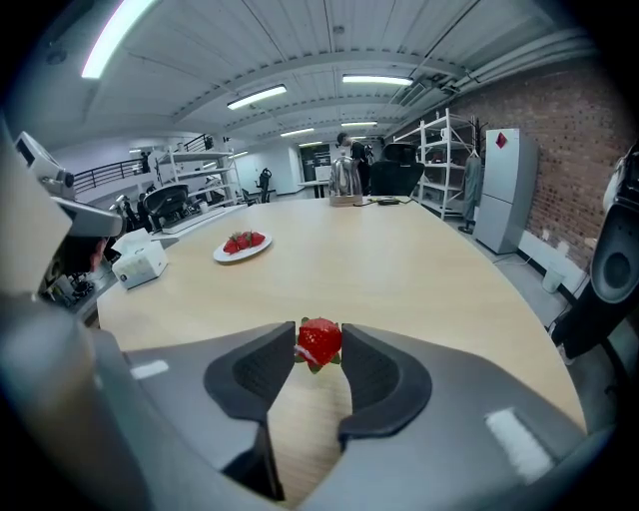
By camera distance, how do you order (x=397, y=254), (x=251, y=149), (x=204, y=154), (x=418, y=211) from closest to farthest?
(x=397, y=254)
(x=418, y=211)
(x=204, y=154)
(x=251, y=149)

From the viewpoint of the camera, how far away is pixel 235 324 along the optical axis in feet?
0.531

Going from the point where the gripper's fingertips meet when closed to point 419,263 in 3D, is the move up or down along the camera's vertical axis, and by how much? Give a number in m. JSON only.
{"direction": "up", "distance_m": 0.029}

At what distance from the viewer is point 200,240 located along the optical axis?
0.485m

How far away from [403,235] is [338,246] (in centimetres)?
16.4

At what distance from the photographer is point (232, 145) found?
4.646 metres

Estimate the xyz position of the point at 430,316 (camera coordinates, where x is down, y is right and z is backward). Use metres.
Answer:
(0.077, 0.127, -0.141)

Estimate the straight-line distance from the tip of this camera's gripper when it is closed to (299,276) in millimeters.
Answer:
136

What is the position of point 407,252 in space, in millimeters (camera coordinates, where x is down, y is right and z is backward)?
(4, 170, -267)

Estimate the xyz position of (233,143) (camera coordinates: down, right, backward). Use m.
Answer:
(-4.091, -3.312, -4.602)

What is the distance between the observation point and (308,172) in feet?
16.952

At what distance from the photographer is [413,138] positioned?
329.4 centimetres

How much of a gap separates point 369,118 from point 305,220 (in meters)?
6.089

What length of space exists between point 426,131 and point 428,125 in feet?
1.561

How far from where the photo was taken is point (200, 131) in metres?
2.635

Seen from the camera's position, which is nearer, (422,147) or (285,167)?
(422,147)

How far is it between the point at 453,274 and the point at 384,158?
3.839 ft

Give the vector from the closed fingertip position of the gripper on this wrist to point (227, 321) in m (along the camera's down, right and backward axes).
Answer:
(0.040, -0.112, -0.059)

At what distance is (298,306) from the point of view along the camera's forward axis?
18.4cm

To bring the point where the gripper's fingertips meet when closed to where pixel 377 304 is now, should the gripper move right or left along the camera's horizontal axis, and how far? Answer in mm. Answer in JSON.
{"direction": "right", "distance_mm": 78}

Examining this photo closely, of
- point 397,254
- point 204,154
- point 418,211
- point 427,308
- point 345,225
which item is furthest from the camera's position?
point 204,154

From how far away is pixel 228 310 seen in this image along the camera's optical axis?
182mm

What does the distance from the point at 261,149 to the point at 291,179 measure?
165.8cm

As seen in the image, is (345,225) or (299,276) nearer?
(299,276)

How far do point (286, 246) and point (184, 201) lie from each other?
91.5 cm

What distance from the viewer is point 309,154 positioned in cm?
493.3
